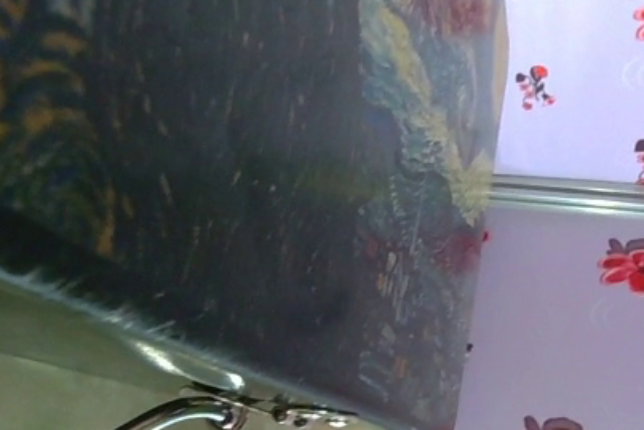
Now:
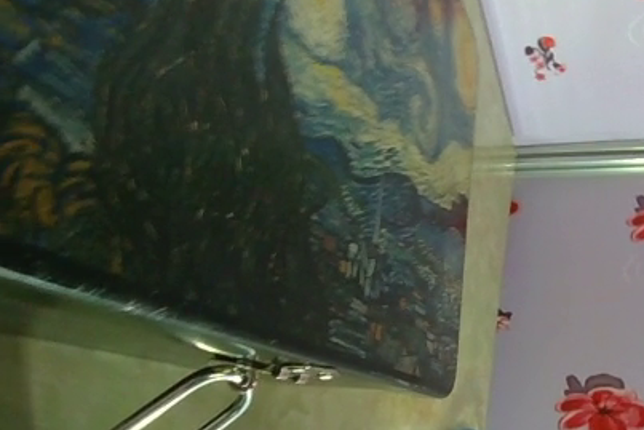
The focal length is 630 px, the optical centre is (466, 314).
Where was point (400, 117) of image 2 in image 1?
[448, 106]
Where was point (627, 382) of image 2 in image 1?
[586, 429]
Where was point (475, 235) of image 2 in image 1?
hidden
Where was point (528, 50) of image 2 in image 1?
[519, 77]
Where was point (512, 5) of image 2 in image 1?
[509, 29]
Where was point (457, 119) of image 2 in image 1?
[488, 124]
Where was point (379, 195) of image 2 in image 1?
[421, 197]
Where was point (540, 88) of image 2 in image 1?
[526, 118]
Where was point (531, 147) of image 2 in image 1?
[507, 177]
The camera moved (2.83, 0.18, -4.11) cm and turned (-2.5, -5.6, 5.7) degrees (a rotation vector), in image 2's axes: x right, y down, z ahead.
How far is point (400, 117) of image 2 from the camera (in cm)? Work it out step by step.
Same point in image 1: (448, 106)
Lens distortion: small
Without the rotation = (448, 106) rotated by (2.5, 5.6, -5.7) degrees = (487, 75)
Shift in x = 487 - 400 = 87 px
Pixels from centre = 487 - 466 = 21 px
Depth = (focal length · move right - pixels from centre · move ahead) / shift = (630 · 2.83 - 21 · (-4.11)) / 87 = (1782.9 - (-86.31)) / 87 = 1869.21 / 87 = 21.5 cm
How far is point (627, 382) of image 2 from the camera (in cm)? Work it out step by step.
Same point in image 1: (586, 429)
Lens distortion: small
Without the rotation = (586, 429) rotated by (2.5, 5.6, -5.7) degrees = (660, 388)
Shift in x = 660 - 627 = 33 px
Pixels from centre = 660 - 466 = 194 px
Depth = (focal length · move right - pixels from centre · move ahead) / shift = (630 · 2.83 - 194 · (-4.11)) / 33 = (1782.9 - (-797.34)) / 33 = 2580.24 / 33 = 78.2 cm
